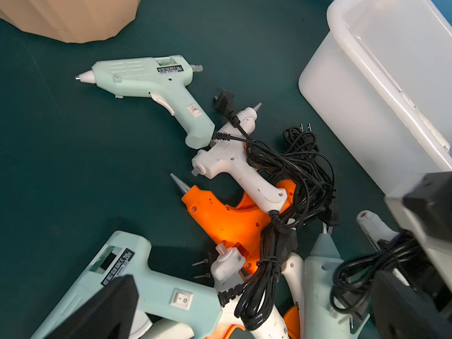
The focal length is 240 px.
**What lateral offset separates the small mint gun at (146, 78) from the gripper's fingertips?**
left 11.1 centimeters

**how far is the hand from the orange gun at (226, 217) at the finger tips**
approx. 14.6 centimeters

**how far till the fingertips are even with the small mint gun at (146, 78)**
approx. 18.3 centimeters

**In this wrist-cam shot, should you move up or down to point straight at the small mint gun at (146, 78)?**
up

